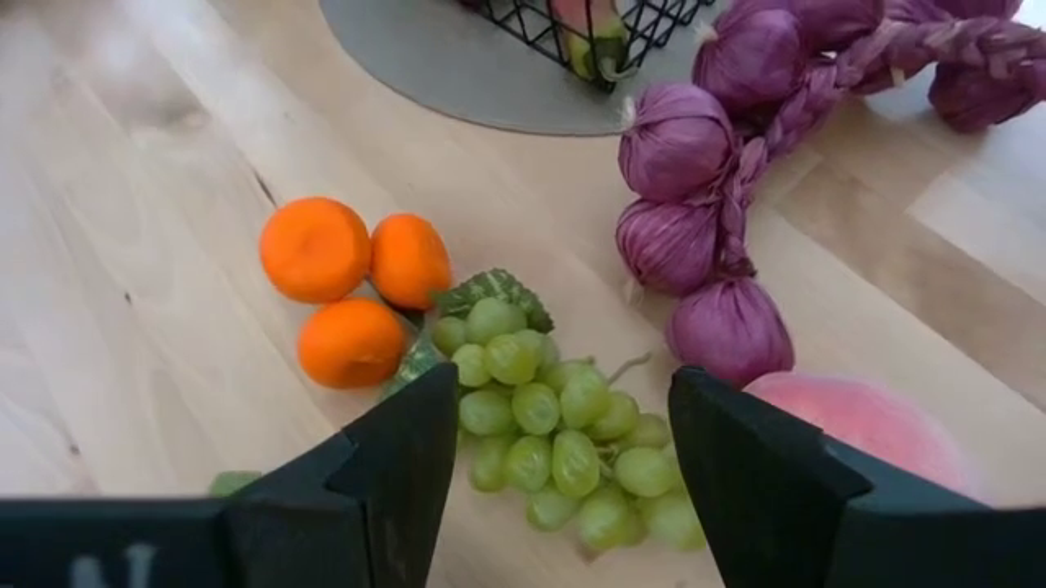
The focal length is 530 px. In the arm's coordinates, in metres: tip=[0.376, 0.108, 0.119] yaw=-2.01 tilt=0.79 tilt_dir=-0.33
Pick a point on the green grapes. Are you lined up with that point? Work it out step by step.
Green grapes: pixel (563, 440)
Where the gripper would land, going straight down: (581, 447)
Offset right in the picture ~ -0.007 m
Offset up in the picture ~ 0.003 m
Picture right, in the arm's axes = (cos(yaw), sin(yaw)) = (cos(-2.01), sin(-2.01)) = (-0.425, -0.905)
Picture up, in the arm's axes = (-sin(yaw), cos(yaw)) = (0.905, -0.425)
Move = offset right * picture right + offset up * picture up = -0.007 * (-0.425, -0.905) + 0.003 * (0.905, -0.425) = (0.006, 0.005) m
New position = tip + move = (0.376, 0.108) + (0.006, 0.005) = (0.382, 0.113) m
Length of the move = sqrt(0.006**2 + 0.005**2) = 0.008 m
Lined up (within 0.02 m)? 0.008 < 0.02, so yes
